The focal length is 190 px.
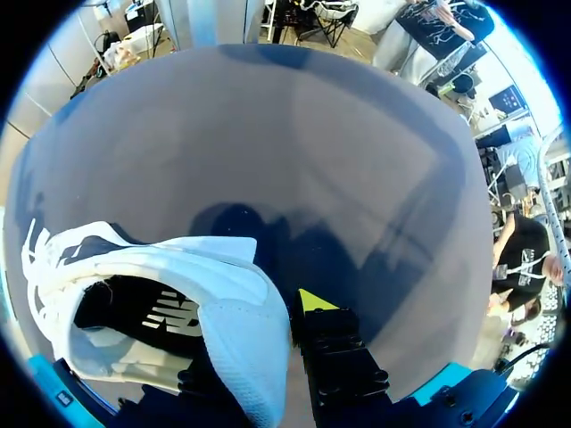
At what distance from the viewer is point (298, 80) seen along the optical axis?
204 millimetres

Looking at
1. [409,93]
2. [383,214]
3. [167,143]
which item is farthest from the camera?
[409,93]

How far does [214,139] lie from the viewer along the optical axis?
0.572 ft

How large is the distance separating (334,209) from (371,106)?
178 millimetres

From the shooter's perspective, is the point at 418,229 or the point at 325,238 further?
the point at 418,229

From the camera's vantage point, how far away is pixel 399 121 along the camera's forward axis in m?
0.229

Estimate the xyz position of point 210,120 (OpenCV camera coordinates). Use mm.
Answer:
(-81, -107, 176)

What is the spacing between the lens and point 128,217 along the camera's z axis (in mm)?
147

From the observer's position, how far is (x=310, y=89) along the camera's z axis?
0.205 m

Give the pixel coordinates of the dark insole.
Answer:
(148, 312)

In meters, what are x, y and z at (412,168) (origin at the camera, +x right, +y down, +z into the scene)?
(0.184, -0.071, 0.219)

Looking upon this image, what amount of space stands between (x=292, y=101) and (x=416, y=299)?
11.96 inches

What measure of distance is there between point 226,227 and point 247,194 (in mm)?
36

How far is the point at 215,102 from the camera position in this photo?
0.180 meters

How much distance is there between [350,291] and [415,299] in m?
0.115

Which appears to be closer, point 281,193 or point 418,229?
point 281,193

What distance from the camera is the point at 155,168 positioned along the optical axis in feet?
0.522

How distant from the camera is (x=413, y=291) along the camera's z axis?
194 mm
